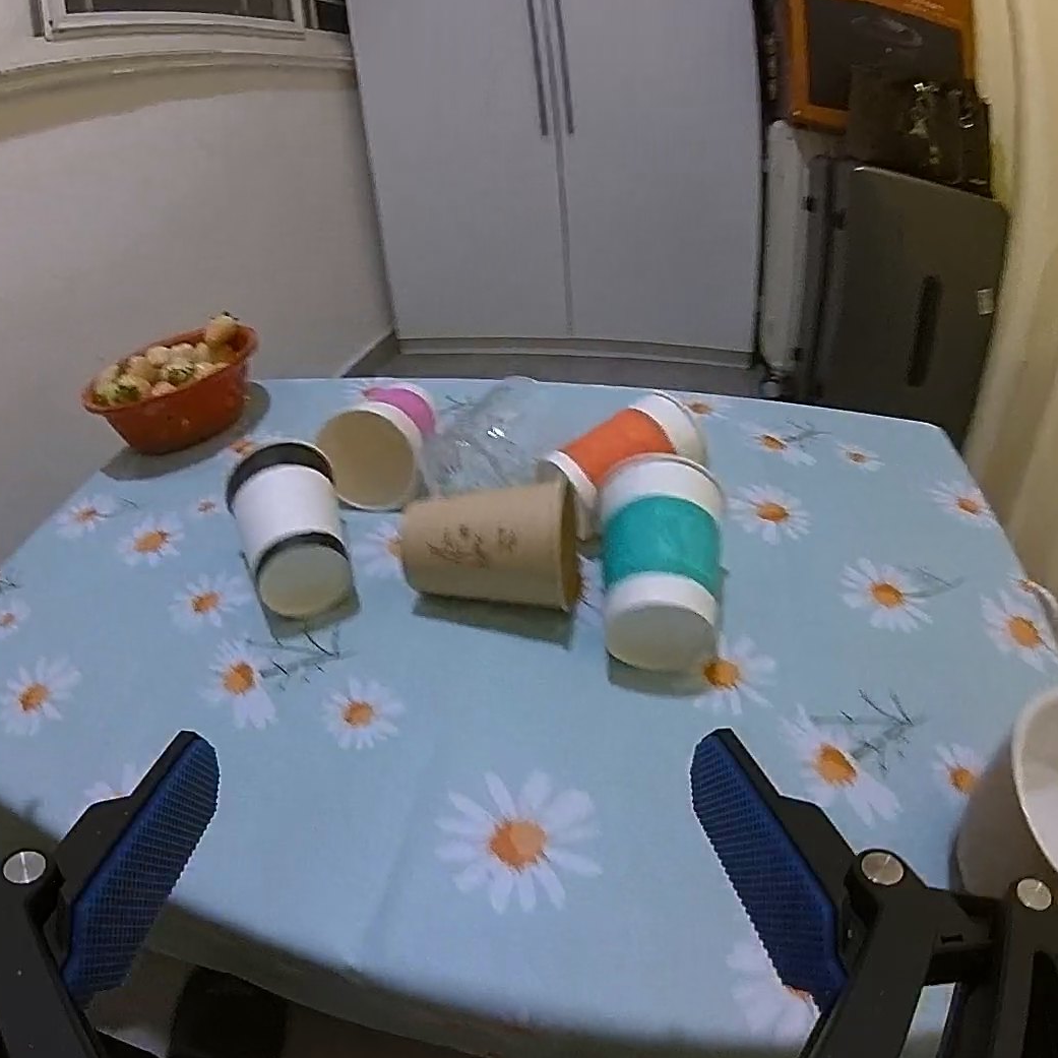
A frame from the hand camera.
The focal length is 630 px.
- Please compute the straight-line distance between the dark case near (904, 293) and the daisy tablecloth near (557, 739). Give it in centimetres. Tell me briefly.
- Straight line: 111.0 centimeters.
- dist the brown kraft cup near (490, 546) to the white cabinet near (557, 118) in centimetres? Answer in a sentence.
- My estimate is 146.0 centimeters.
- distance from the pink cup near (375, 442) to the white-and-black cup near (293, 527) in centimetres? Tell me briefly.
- Looks like 10.2 centimeters.
